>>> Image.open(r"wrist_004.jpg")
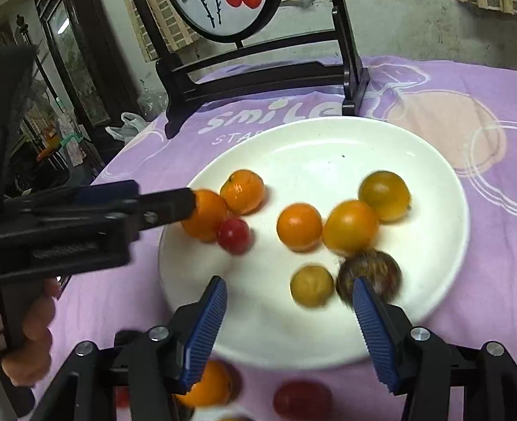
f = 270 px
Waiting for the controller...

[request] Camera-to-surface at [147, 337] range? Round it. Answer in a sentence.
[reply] The z-distance from the camera to the surface at [147, 337] is 0.07 meters.
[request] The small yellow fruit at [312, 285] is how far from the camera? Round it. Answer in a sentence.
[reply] The distance from the camera to the small yellow fruit at [312, 285] comes out to 0.16 meters.
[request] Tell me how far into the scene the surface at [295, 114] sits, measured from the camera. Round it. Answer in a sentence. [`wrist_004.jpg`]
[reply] The distance from the camera to the surface at [295, 114] is 0.36 meters.
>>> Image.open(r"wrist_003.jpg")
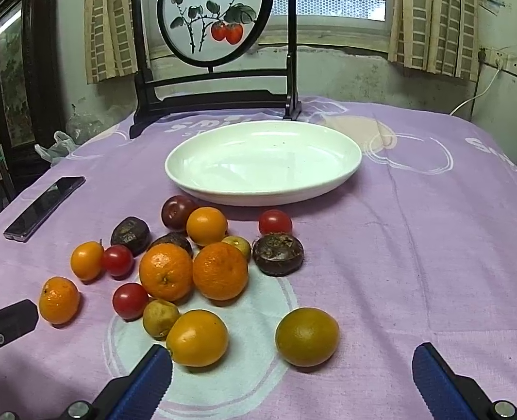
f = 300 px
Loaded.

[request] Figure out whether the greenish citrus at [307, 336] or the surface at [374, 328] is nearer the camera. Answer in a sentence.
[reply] Of the surface at [374, 328] and the greenish citrus at [307, 336], nearest the camera position is the greenish citrus at [307, 336].
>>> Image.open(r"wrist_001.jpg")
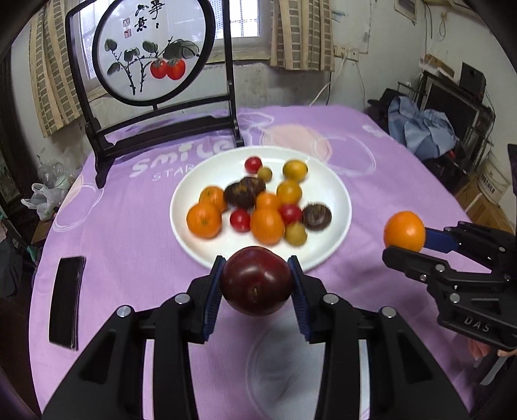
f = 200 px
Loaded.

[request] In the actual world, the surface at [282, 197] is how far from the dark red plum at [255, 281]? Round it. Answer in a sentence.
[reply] The real-world distance between the surface at [282, 197] and the dark red plum at [255, 281] is approximately 0.19 meters.
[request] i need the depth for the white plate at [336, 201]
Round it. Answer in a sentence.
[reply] The white plate at [336, 201] lies at roughly 0.28 meters from the camera.
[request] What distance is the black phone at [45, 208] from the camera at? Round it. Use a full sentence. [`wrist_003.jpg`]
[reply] The distance from the camera to the black phone at [45, 208] comes out to 0.39 meters.
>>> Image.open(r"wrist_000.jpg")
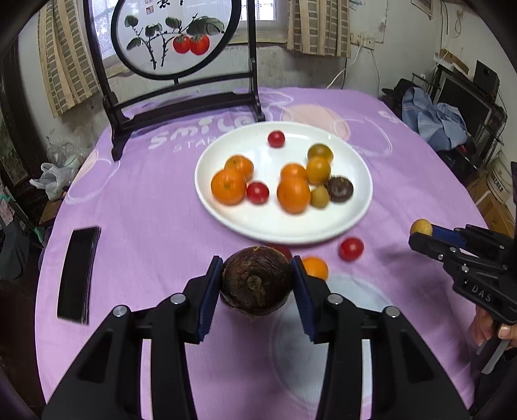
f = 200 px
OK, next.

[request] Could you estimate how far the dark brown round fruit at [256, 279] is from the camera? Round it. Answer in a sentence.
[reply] From where the picture was taken, the dark brown round fruit at [256, 279] is about 0.10 meters away.
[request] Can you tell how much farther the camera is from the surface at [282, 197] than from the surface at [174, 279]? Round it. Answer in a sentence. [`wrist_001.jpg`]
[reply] The additional distance from the camera to the surface at [282, 197], beyond the surface at [174, 279], is 0.05 meters.
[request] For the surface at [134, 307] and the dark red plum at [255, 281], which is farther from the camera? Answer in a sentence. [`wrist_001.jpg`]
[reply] Between the dark red plum at [255, 281] and the surface at [134, 307], the one that lies farther from the camera is the surface at [134, 307].
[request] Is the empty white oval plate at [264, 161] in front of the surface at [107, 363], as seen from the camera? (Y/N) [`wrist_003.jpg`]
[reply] N
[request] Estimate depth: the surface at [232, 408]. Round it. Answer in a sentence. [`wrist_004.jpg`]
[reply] The range from the camera to the surface at [232, 408] is 0.15 meters.
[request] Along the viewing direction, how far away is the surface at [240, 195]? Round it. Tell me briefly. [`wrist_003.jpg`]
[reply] The surface at [240, 195] sits 0.29 meters from the camera.
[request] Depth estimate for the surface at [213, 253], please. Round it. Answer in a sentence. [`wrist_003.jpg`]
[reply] The estimated depth of the surface at [213, 253] from the camera is 0.22 meters.
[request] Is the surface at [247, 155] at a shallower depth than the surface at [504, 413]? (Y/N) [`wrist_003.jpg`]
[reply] N
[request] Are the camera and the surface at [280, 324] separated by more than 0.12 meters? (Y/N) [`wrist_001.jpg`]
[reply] Y
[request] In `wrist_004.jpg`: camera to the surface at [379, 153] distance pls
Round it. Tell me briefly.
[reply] The surface at [379, 153] sits 0.24 meters from the camera.
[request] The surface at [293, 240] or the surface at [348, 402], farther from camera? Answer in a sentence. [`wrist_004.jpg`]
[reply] Of the surface at [293, 240] and the surface at [348, 402], the more remote from the camera is the surface at [293, 240].
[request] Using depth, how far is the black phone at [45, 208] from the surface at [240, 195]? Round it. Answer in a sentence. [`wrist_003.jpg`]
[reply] The segment joining the black phone at [45, 208] and the surface at [240, 195] has a length of 0.34 meters.
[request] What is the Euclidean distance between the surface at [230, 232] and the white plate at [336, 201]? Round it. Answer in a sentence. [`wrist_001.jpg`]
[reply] The white plate at [336, 201] lies at a distance from the surface at [230, 232] of about 0.16 meters.
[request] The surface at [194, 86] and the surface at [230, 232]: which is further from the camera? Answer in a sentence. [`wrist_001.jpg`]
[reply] Comparing how far the surface at [194, 86] and the surface at [230, 232] are from the camera, the farther is the surface at [194, 86].
